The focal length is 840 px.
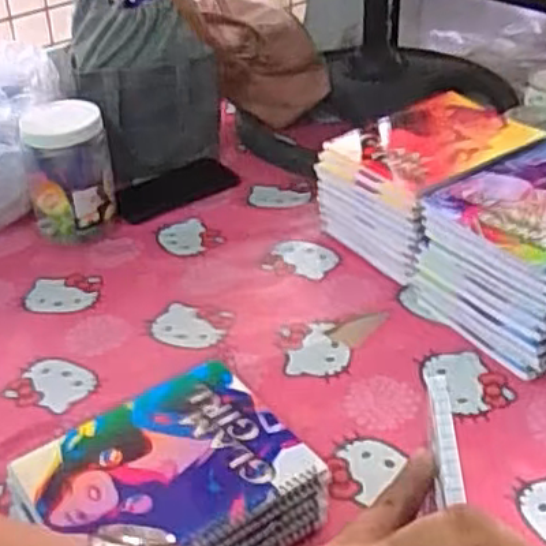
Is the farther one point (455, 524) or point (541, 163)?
point (541, 163)

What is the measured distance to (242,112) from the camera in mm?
1224

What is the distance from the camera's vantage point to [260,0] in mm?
1220

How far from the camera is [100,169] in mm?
993

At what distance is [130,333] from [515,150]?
0.448 metres

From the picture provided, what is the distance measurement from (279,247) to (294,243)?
18 mm

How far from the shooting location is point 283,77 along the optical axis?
1144 millimetres

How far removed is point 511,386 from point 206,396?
0.919ft

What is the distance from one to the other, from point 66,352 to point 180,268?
0.172 meters

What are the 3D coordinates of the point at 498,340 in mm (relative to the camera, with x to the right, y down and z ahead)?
(206, 60, 818)

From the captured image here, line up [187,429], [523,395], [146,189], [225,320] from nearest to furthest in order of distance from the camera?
[187,429]
[523,395]
[225,320]
[146,189]

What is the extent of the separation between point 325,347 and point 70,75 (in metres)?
0.469

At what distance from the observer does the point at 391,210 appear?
892mm

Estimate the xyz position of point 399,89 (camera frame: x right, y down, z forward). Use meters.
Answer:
(0.175, -0.258, 1.185)

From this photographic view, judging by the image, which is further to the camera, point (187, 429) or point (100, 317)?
point (100, 317)

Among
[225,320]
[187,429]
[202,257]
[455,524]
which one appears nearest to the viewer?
[455,524]

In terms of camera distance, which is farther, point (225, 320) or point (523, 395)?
point (225, 320)

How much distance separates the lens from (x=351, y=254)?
3.156ft

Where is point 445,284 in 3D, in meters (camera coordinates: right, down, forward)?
(0.167, 0.009, 0.857)

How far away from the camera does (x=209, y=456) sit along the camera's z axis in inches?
26.15

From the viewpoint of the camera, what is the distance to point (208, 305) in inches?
35.50

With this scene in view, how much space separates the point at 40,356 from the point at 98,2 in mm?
485

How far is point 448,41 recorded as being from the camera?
5.353 ft
